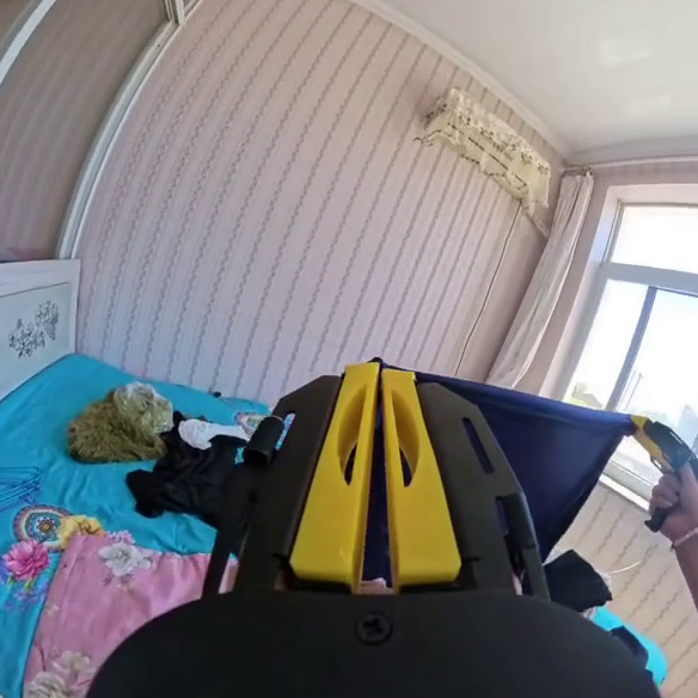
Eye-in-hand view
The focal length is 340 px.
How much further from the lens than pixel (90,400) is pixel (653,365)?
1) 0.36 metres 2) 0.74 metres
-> 1) 0.36 metres
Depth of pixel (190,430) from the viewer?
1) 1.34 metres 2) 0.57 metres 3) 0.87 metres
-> 1) 1.34 metres
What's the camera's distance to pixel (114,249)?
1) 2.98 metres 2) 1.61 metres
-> 2) 1.61 metres
